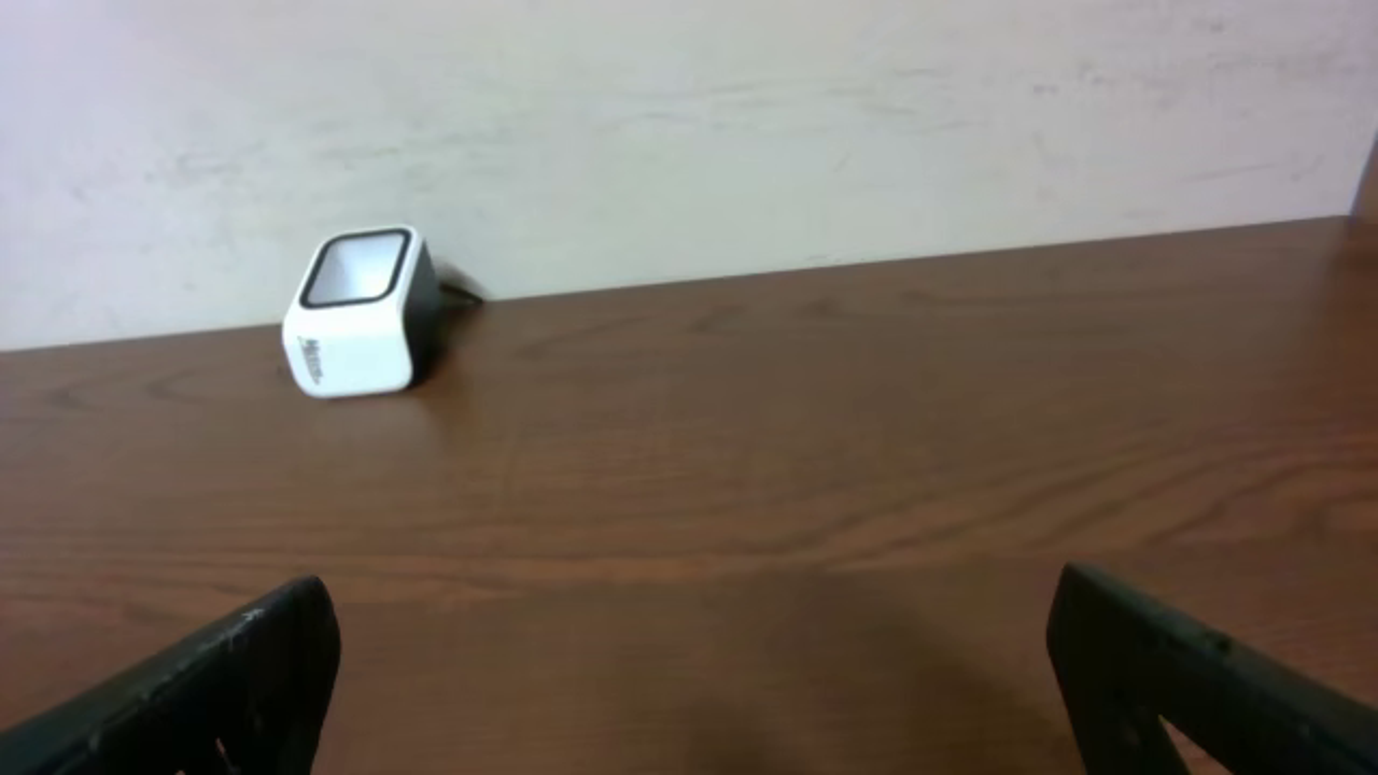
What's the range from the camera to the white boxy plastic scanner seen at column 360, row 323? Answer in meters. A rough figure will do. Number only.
0.47

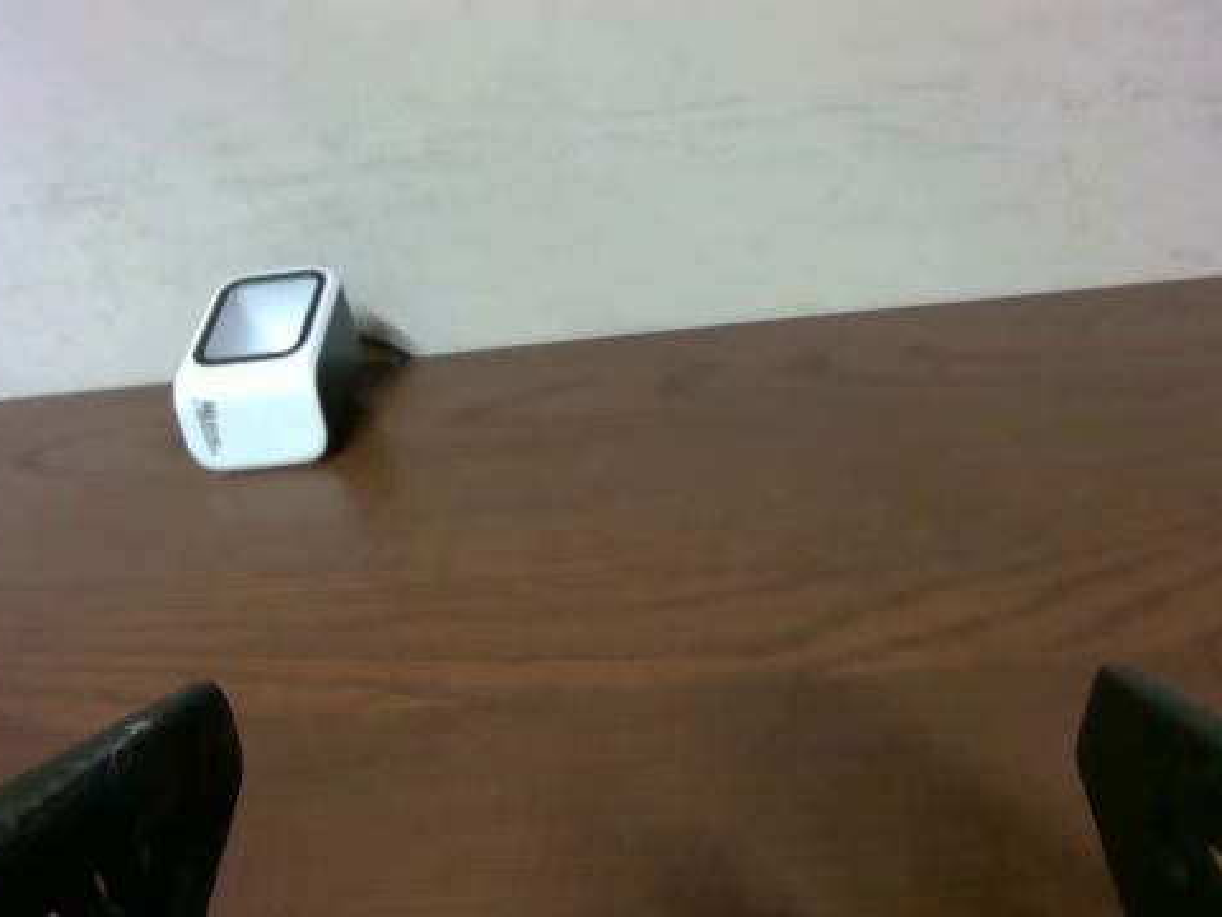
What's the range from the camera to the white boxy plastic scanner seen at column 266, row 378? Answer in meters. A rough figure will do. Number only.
0.47

